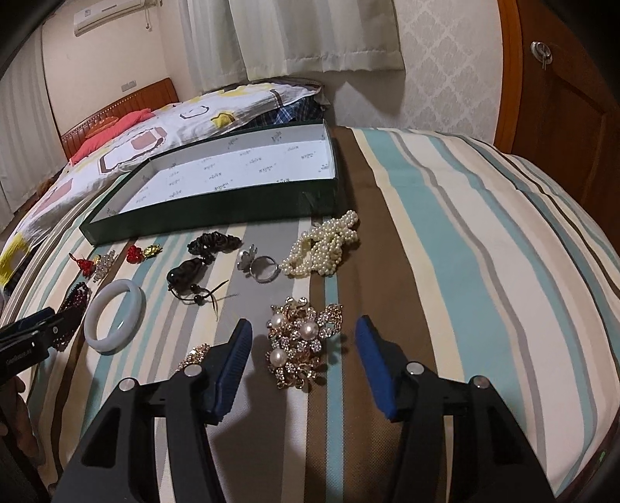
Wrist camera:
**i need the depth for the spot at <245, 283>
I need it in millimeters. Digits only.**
158

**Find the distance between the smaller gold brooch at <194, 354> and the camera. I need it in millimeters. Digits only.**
122

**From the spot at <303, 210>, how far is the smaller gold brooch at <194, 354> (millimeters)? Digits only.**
138

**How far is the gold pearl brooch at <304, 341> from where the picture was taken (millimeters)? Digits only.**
111

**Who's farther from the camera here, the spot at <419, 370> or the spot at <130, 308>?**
spot at <130, 308>

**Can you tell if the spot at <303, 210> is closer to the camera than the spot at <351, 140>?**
yes

